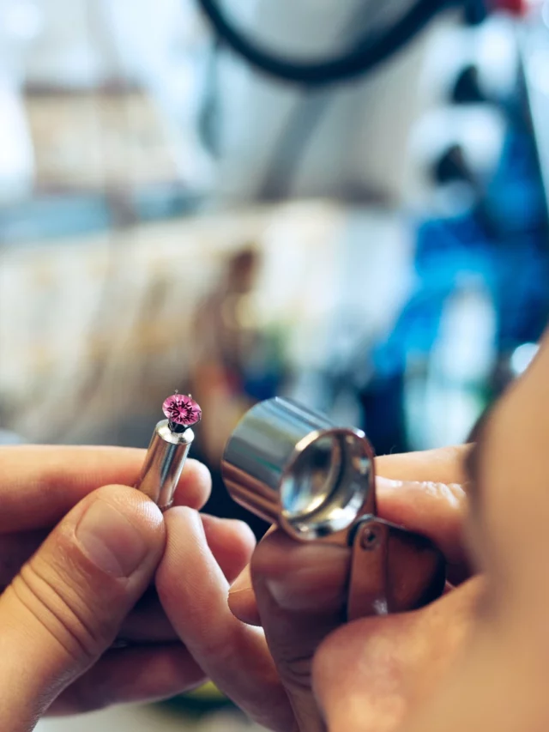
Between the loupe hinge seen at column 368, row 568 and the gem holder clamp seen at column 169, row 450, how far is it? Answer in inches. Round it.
2 inches

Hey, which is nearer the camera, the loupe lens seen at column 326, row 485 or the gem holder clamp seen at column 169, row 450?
The loupe lens

